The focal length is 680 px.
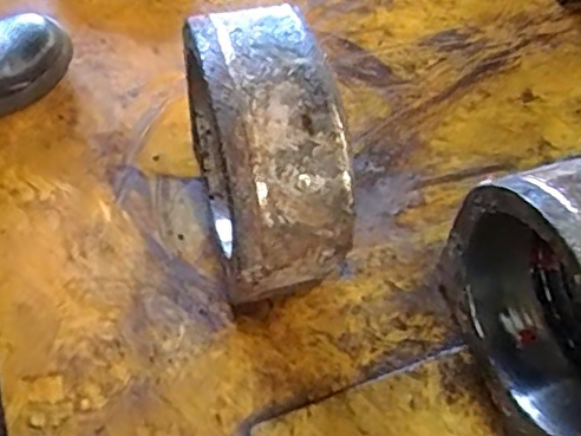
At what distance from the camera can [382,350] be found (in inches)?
25.76

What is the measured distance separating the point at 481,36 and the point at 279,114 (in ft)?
1.374

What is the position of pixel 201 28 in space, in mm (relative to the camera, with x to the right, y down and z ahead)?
(-68, -145, 509)

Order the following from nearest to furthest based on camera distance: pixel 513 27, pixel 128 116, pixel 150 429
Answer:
pixel 150 429 < pixel 128 116 < pixel 513 27

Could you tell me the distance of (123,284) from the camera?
0.656m

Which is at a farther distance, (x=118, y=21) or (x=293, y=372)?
(x=118, y=21)

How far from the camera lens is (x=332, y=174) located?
1.595 ft

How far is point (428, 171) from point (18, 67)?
0.435 metres

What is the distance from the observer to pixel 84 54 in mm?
739

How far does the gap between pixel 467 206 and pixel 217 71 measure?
24.2 cm

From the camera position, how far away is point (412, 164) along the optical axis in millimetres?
733

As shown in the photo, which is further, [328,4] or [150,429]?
[328,4]

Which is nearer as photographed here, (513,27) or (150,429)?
(150,429)

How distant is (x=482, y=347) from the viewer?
0.622 m

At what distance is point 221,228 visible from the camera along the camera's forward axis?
2.070 ft

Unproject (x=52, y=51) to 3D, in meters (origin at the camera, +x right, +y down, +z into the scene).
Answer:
(-0.242, -0.170, 0.688)

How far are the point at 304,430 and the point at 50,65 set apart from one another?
429mm

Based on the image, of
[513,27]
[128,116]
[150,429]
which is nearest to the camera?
[150,429]

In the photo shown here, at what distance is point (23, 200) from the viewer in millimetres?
671

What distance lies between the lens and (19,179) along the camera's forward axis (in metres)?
0.677

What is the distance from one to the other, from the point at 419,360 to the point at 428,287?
0.073m

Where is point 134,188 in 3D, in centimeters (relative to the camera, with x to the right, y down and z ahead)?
(-15.6, -3.1, 69.0)

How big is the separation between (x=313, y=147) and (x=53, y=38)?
35.9cm
